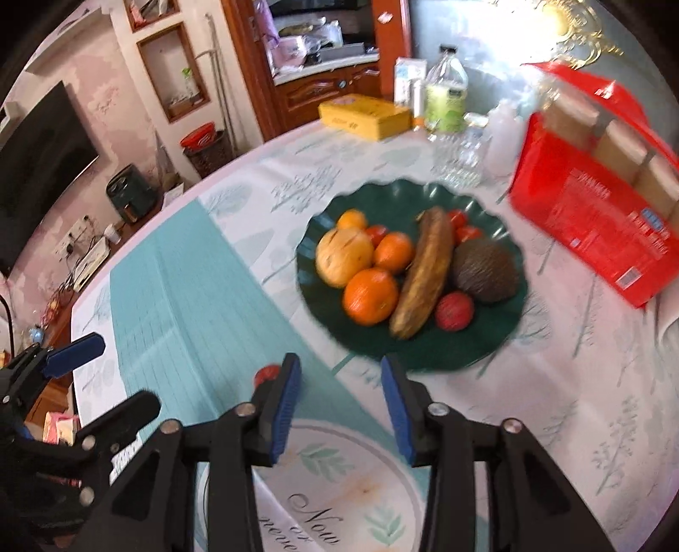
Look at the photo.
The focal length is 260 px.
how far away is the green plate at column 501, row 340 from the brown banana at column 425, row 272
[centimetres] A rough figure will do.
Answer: 9 centimetres
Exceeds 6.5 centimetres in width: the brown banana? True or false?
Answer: False
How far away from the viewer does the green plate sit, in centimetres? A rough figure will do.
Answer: 19 centimetres
